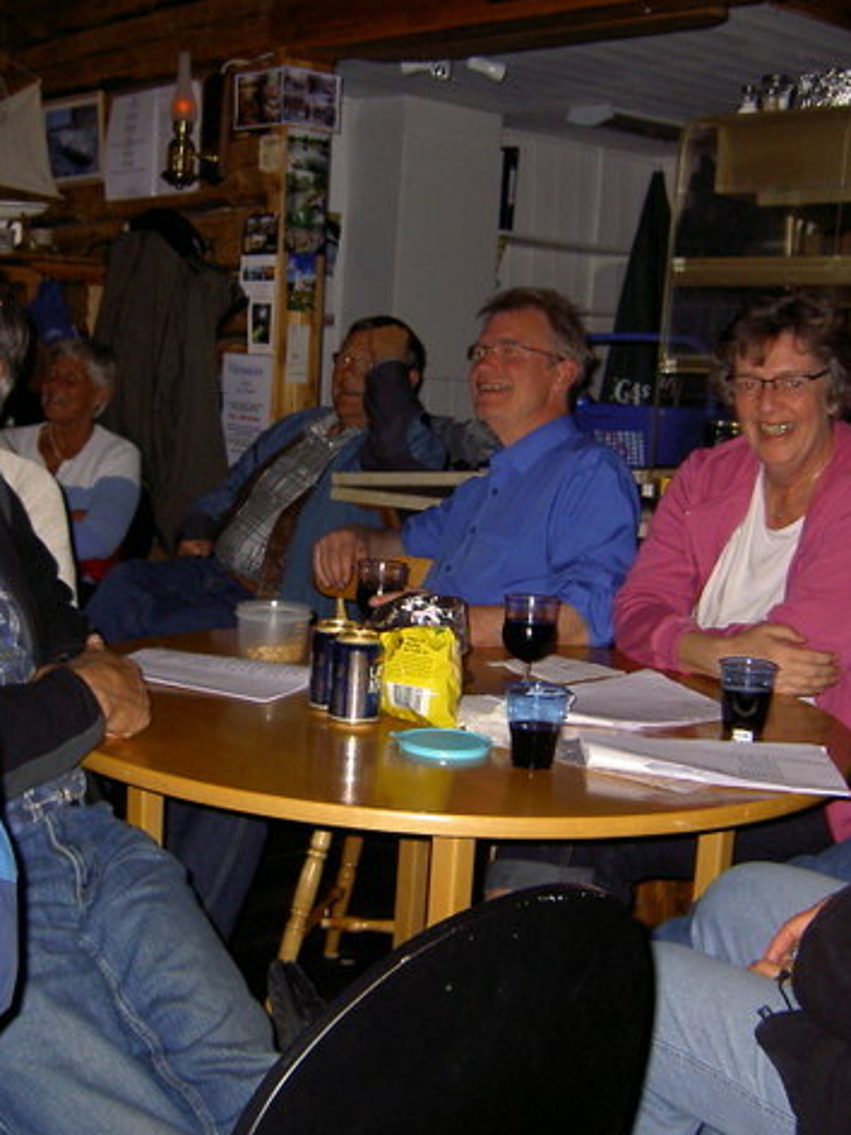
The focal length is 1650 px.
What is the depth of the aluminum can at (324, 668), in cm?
233.2
